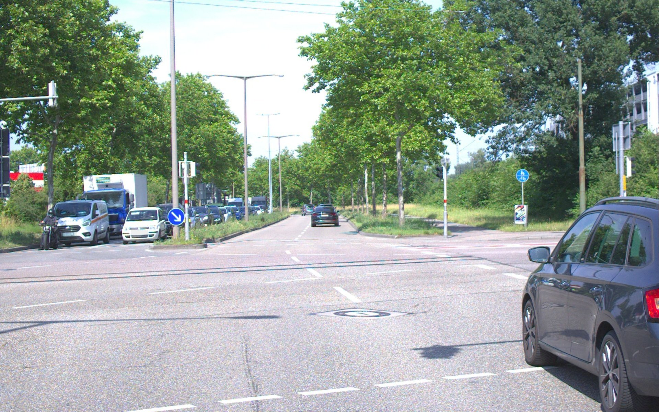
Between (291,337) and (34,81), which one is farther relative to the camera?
(34,81)

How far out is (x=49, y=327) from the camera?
44.5 feet

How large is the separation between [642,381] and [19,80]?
1692 inches

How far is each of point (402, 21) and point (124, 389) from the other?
4667 cm

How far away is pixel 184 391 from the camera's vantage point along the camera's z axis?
897cm

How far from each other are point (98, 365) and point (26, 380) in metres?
0.91

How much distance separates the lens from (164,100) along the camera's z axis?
75.7 meters

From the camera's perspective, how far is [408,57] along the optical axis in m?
55.5

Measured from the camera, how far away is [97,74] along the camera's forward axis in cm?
4755

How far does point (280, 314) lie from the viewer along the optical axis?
14.8 meters

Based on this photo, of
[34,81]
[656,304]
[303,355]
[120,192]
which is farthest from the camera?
[120,192]

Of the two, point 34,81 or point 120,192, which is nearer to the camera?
point 34,81

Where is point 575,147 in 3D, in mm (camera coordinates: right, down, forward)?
(13671, -2981, 64812)

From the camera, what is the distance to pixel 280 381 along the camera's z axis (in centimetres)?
942

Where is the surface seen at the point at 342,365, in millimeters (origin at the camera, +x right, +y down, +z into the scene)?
(138, 1438, 10418)

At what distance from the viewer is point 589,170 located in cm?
6380

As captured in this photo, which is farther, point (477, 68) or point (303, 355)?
point (477, 68)

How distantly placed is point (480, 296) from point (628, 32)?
45.9 meters

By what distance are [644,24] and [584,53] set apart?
5.25 meters

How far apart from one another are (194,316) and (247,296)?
3.03 meters

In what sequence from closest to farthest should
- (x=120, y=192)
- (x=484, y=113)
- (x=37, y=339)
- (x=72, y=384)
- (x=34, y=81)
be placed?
(x=72, y=384) < (x=37, y=339) < (x=34, y=81) < (x=484, y=113) < (x=120, y=192)

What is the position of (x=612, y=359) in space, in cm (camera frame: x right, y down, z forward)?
(191, 105, 786)

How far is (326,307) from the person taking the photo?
51.8 ft
